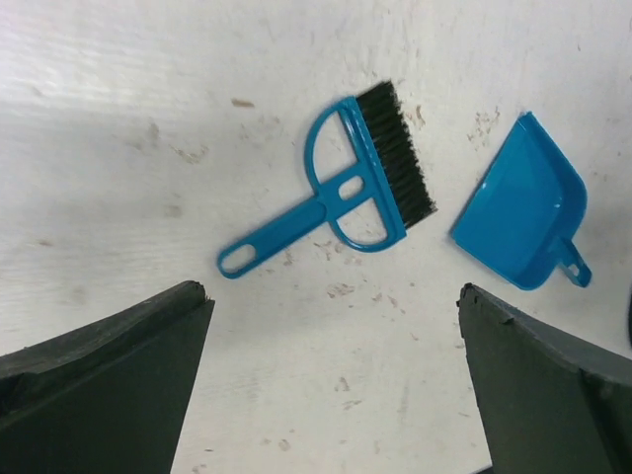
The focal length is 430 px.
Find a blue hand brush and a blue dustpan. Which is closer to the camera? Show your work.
Blue hand brush: pixel (387, 170), depth: about 29.6 cm
Blue dustpan: pixel (521, 217), depth: about 38.3 cm
Depths: 29.6 < 38.3
Answer: blue hand brush
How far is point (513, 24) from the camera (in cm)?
32.8
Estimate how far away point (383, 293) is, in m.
0.328
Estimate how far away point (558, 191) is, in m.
0.401
